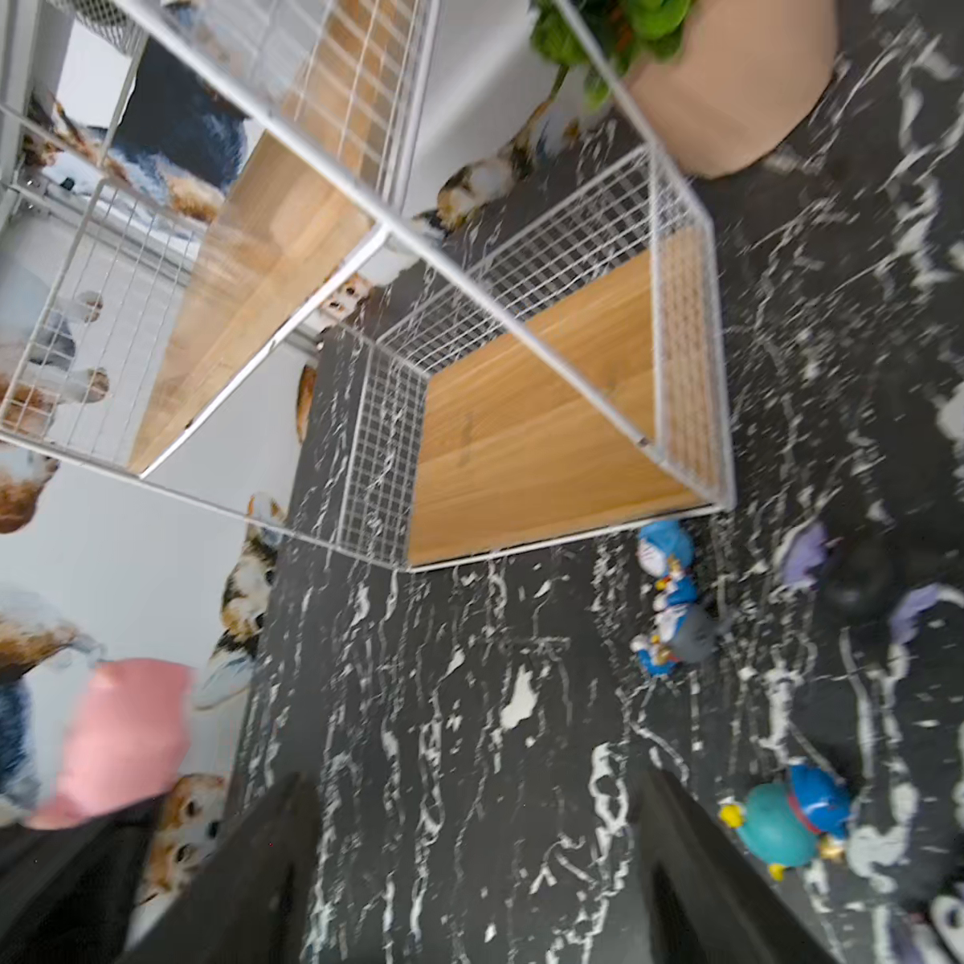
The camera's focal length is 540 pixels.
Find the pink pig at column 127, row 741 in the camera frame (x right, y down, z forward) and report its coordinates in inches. [-3.5, 2.4, 5.5]
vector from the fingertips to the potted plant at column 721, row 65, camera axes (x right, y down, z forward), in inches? [5.2, -10.4, 7.8]
